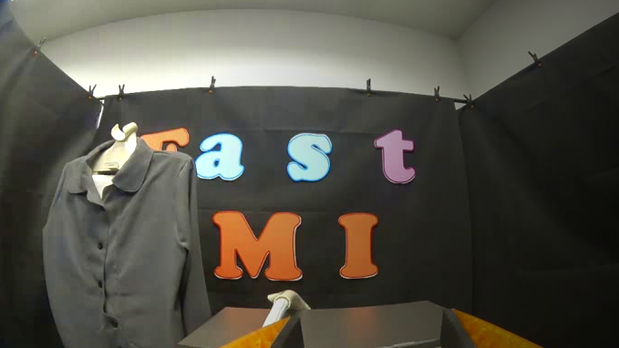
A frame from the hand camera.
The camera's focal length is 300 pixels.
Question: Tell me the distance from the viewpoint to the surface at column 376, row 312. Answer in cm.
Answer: 63.9 cm.

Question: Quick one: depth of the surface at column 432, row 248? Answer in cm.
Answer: 130.8 cm.

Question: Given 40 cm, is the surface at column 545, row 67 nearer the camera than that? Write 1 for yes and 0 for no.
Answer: 0

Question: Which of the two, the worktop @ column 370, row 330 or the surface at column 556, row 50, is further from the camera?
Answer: The surface at column 556, row 50.

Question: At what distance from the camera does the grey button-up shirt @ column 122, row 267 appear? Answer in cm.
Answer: 54.3 cm.

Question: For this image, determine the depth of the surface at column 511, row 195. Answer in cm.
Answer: 112.7 cm.

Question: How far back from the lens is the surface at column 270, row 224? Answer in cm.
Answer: 130.2 cm.

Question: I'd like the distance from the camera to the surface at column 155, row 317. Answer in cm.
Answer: 50.3 cm.

